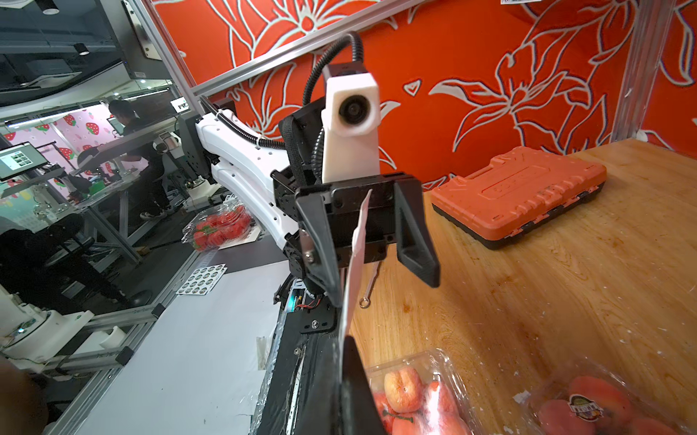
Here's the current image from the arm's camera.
Operator: The spot at pixel 477,185 or the spot at pixel 475,290, which one's closer?
Robot: spot at pixel 475,290
Operator: The spot at pixel 219,113 or the spot at pixel 484,193, which one's closer?
Robot: spot at pixel 219,113
Operator: The spot at pixel 445,343 or the spot at pixel 123,26, which one's closer?
Robot: spot at pixel 445,343
Operator: Could you estimate how far the spot at pixel 465,83 is from the camera (centimetres)?
Robot: 60.3
Operator: Estimate the true distance between the spot at pixel 484,193 and the spot at pixel 465,83. [centimetres]
Robot: 27.5
Operator: how far between the spot at pixel 477,185 and the spot at pixel 445,343
[centimetres]
Robot: 33.6
Operator: Straight-line distance, the spot at pixel 123,26 to the spot at pixel 219,113 (centimetres)?
Robot: 42.2
